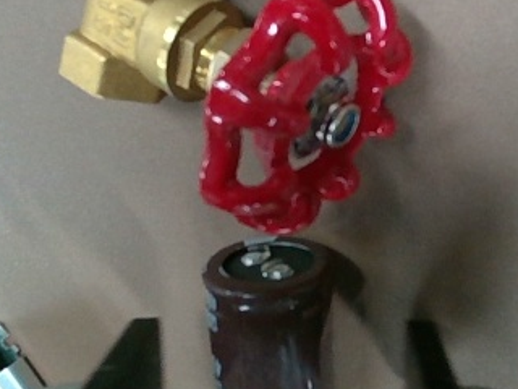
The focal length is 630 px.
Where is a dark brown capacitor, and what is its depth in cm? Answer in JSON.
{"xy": [271, 284], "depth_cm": 13.4}
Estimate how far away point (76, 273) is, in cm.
18.5
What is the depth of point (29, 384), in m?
0.199
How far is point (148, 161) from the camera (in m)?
0.166
